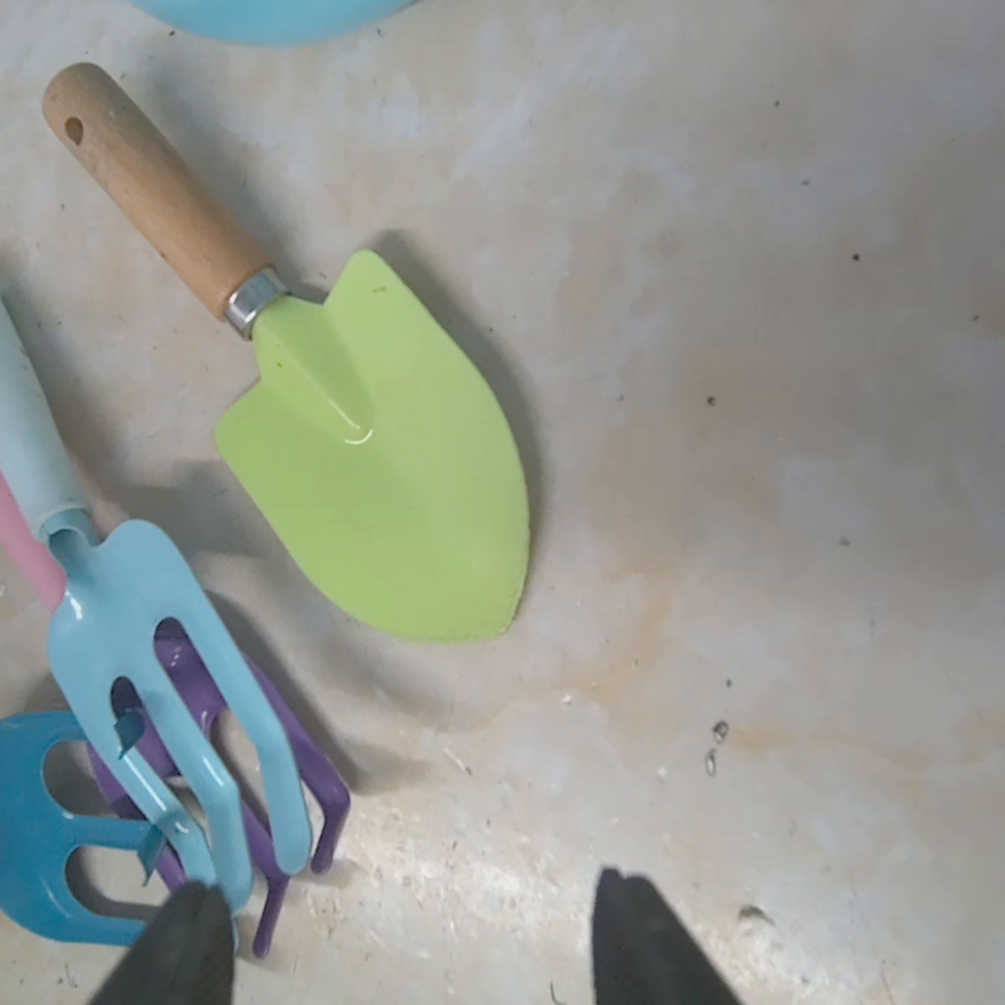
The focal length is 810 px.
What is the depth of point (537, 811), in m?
0.20
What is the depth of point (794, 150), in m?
0.18
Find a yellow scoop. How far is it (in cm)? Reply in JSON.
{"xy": [369, 451], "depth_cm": 21.4}
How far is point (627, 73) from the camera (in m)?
0.19
